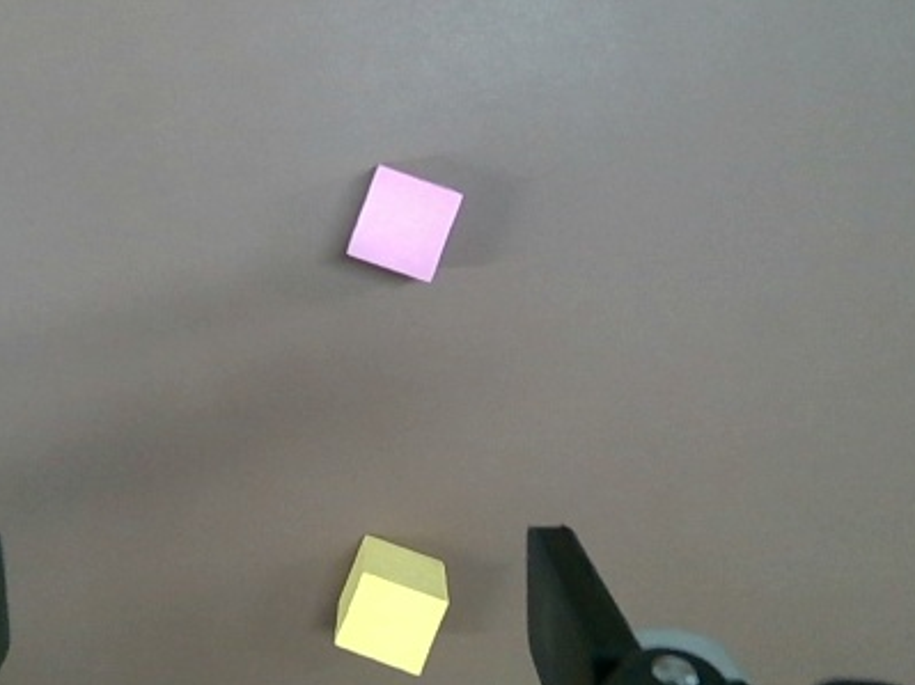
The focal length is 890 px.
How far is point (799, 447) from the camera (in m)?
0.64
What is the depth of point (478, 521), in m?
0.66
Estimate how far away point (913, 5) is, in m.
0.60
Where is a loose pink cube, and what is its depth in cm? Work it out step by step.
Location: (407, 223)
Edges: (386, 270), (421, 178)
Apparent span = sqrt((421 - 386)**2 + (270 - 178)**2) = 98 px
Physical span ~ 6.5 cm
Depth = focal length * physical span / apparent span = 890 * 6.5 / 98 = 59.0 cm
